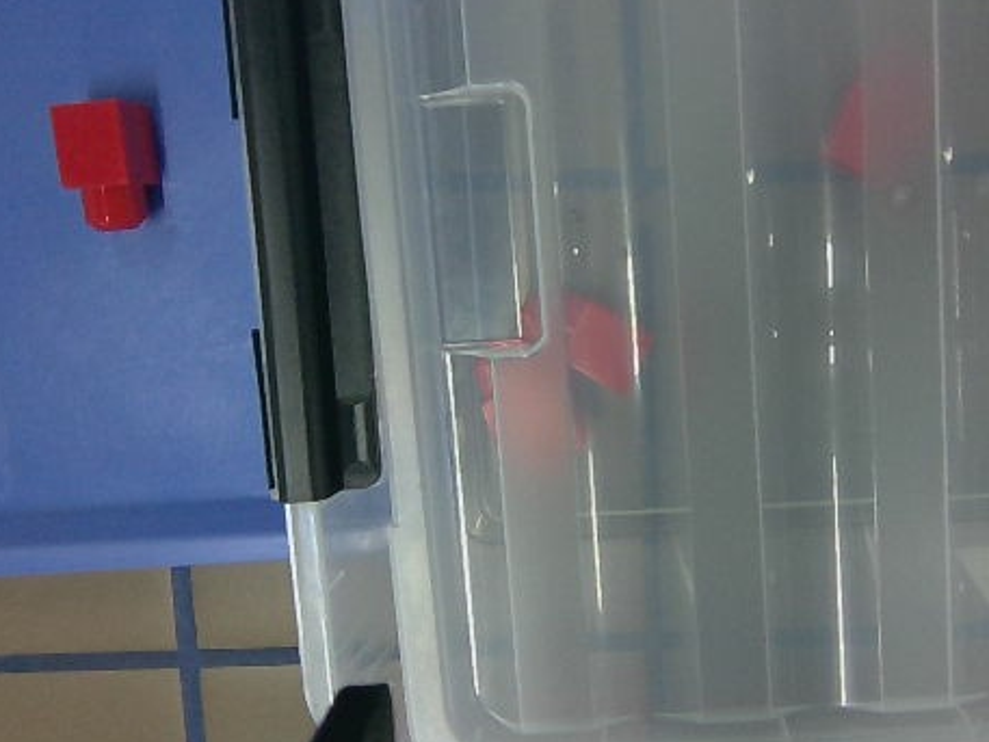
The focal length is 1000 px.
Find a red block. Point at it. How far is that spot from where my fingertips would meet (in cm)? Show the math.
Where the fingertips would meet: at (693, 701), depth ≈ 16.0 cm
Red block: at (102, 137), depth ≈ 45.1 cm
Forward = object depth - fingertip depth = 45.1 - 16.0 = 29.1 cm
Right of the fingertips ≈ -24.3 cm
Down from the fingertips ≈ -14.9 cm
Straight-line distance = sqrt(forward^2 + right^2 + down^2) = sqrt(29.1^2 + (-24.3)^2 + (-14.9)^2) = 40.7 cm
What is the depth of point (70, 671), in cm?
51.5
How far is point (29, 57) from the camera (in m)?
0.47
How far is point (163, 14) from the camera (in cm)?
47.0
